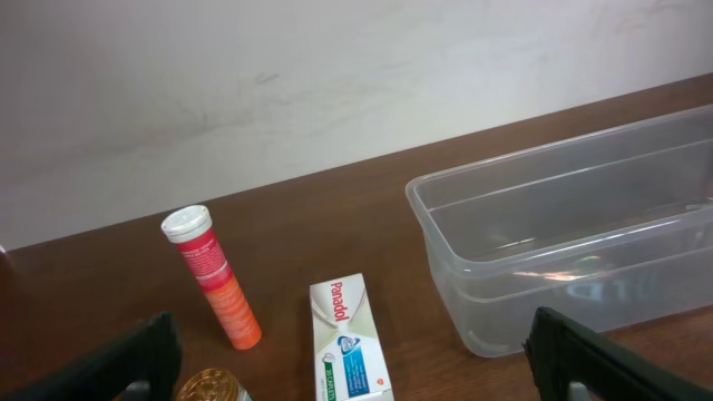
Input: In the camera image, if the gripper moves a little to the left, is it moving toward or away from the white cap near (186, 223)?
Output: toward
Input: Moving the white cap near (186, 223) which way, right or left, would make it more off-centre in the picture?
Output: left
